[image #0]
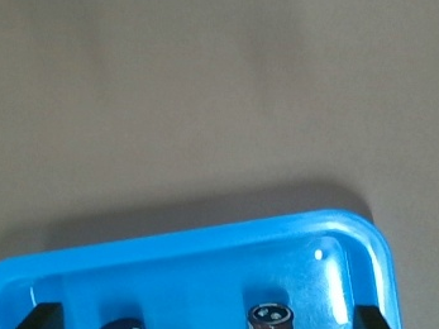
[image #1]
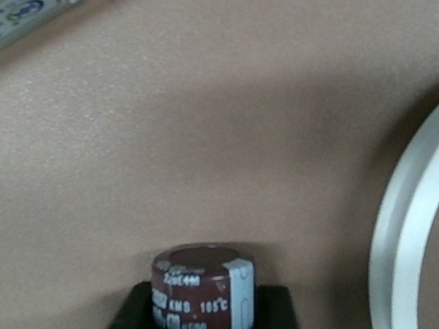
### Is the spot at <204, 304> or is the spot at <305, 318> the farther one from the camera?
The spot at <305, 318>.

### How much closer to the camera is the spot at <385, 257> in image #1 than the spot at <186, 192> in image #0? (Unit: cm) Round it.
18 cm.

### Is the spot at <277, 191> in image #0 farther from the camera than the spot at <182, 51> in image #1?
Yes.

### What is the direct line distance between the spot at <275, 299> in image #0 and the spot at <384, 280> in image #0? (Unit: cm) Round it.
Approx. 8 cm.

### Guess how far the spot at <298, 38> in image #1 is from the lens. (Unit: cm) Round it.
Approx. 15 cm.

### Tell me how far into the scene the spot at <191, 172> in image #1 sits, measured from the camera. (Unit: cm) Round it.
Approx. 16 cm.

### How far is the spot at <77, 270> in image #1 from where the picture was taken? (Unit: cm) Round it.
Approx. 16 cm.

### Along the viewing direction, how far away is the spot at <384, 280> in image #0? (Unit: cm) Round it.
Approx. 29 cm.

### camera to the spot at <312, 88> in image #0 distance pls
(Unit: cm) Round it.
Approx. 30 cm.

